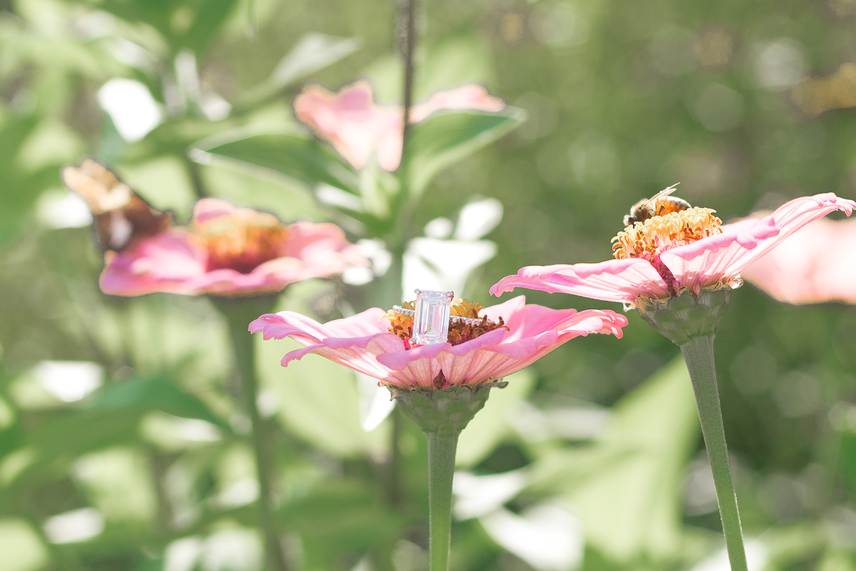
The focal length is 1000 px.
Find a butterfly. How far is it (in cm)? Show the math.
Position in the image: (114, 205)
Edge pixels: (68, 165), (150, 235)
Apparent size = √((150 - 68)² + (235 - 165)²) = 108 px
Real size ≈ 2.5 cm
Depth = focal length · real size / apparent size = 1000 · 2.5 / 108 = 23.1 cm
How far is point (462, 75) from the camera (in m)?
0.305
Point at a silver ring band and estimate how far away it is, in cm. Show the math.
Position in the image: (450, 317)
Edge pixels: (392, 309), (492, 323)
Apparent size = √((492 - 392)² + (323 - 309)²) = 101 px
Real size ≈ 1.7 cm
Depth = focal length · real size / apparent size = 1000 · 1.7 / 101 = 16.8 cm
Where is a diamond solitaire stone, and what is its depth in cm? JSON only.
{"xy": [432, 317], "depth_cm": 16.1}
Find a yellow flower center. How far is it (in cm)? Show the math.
Position in the image: (453, 326)
Edge pixels: (382, 318), (504, 321)
Apparent size = √((504 - 382)² + (321 - 318)²) = 122 px
Real size ≈ 2.2 cm
Depth = focal length · real size / apparent size = 1000 · 2.2 / 122 = 18.0 cm
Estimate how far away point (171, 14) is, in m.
0.277
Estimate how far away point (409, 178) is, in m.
0.246
